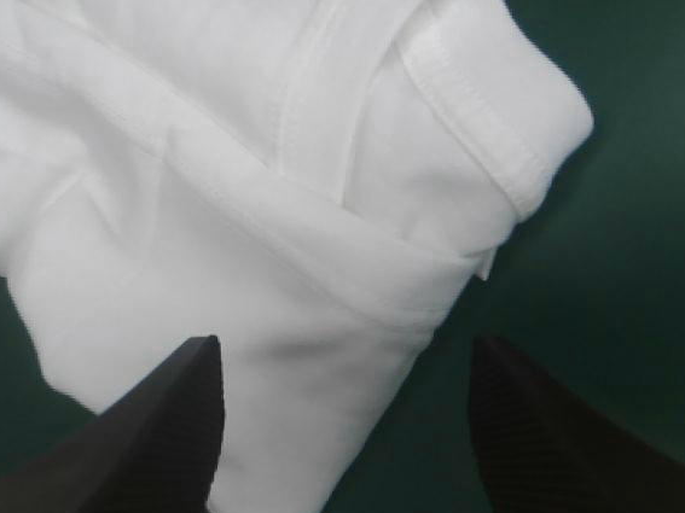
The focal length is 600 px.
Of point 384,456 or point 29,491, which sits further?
point 384,456

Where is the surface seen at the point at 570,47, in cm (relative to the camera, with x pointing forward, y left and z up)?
(15.0, -5.8, 5.3)

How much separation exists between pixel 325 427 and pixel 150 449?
97 mm

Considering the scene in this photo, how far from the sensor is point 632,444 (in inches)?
3.21

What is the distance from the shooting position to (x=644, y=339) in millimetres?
148

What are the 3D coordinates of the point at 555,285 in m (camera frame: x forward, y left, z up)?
(0.157, -0.055, -0.007)

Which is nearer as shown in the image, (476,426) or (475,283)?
(476,426)

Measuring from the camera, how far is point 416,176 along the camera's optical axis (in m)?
0.146

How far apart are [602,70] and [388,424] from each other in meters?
0.117

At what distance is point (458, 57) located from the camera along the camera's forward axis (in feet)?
0.462

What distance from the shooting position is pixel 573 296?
0.509 feet

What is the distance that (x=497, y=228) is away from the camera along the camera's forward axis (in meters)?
0.145

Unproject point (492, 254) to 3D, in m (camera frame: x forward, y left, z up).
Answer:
(0.159, -0.040, 0.001)

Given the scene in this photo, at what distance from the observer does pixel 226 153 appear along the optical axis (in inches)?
6.57

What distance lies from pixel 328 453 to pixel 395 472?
0.95 inches

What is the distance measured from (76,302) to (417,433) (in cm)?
11.8

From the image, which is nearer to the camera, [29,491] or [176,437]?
[29,491]

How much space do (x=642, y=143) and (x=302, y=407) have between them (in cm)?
11.4

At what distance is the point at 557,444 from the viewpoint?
0.081m

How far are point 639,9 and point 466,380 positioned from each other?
0.347 ft

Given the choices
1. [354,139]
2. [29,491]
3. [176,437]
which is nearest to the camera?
[29,491]

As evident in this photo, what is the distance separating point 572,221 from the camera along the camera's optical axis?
15.4cm

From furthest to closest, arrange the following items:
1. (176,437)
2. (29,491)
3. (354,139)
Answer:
(354,139), (176,437), (29,491)
